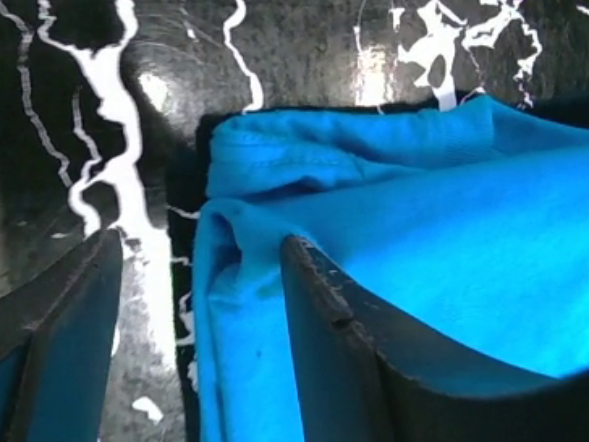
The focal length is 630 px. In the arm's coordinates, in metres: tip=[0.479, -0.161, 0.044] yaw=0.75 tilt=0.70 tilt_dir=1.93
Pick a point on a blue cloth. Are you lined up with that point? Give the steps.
Blue cloth: at (560, 248)
Where the gripper would land if it went straight down: (170, 218)
Error right in the image ≈ 0.101 m
Error up in the image ≈ -0.006 m
Image right, in the arm's axes = (cos(yaw), sin(yaw)) = (cos(0.75), sin(0.75)) = (0.732, 0.682)
Image up, in the arm's axes = (-sin(yaw), cos(yaw)) = (-0.682, 0.732)
Move = error right × image right + error up × image up = 0.101 × (0.732, 0.682) + (-0.006) × (-0.682, 0.732) = (0.078, 0.064) m
New position = tip + move = (0.479, -0.161) + (0.078, 0.064) = (0.557, -0.097) m
Distance to move = √(0.078² + 0.064²) = 0.101 m
Lined up (within 0.02 m)? 0.101 ≥ 0.02, so no
